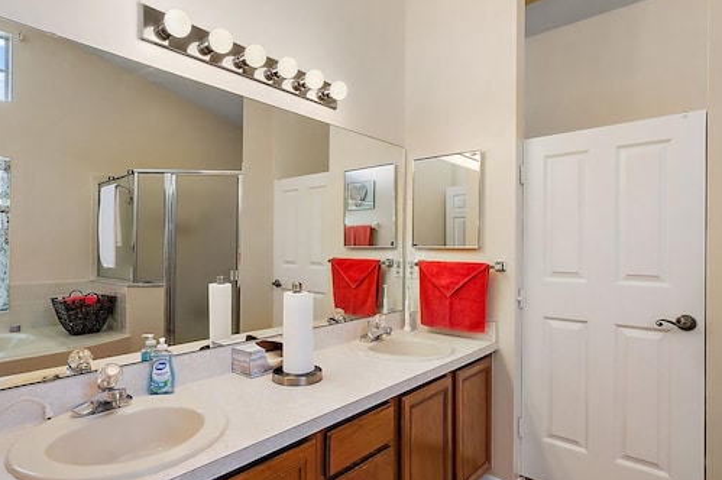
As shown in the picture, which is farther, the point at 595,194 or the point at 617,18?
the point at 617,18

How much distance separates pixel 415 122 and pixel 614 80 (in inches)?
53.9

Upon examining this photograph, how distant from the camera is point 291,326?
4.95ft

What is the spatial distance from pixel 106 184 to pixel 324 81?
3.73 feet

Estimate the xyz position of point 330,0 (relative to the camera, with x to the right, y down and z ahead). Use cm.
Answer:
(-15, -119, 215)

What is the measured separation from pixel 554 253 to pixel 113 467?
2.04 m

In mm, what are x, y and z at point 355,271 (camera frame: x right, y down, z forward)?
(-35, 166, 2347)

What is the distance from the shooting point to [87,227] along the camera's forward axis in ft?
4.30

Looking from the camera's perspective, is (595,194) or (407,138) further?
(407,138)

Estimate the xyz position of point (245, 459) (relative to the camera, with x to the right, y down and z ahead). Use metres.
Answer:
(-0.28, 0.52, 1.03)

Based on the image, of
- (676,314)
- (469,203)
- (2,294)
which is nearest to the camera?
(2,294)

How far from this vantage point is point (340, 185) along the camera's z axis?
227 centimetres

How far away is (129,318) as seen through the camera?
142 cm

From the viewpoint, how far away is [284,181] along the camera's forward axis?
1925 mm

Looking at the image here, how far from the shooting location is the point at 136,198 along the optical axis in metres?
1.44

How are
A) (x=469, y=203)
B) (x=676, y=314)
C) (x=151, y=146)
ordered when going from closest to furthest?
(x=151, y=146)
(x=676, y=314)
(x=469, y=203)

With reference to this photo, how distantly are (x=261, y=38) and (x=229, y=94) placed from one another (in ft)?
1.02

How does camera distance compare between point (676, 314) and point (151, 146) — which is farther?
point (676, 314)

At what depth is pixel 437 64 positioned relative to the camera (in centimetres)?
251

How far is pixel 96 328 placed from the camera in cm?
132

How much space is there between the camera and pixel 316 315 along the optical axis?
2.10 meters

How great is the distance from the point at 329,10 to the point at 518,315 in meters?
1.81

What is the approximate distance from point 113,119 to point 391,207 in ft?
5.09
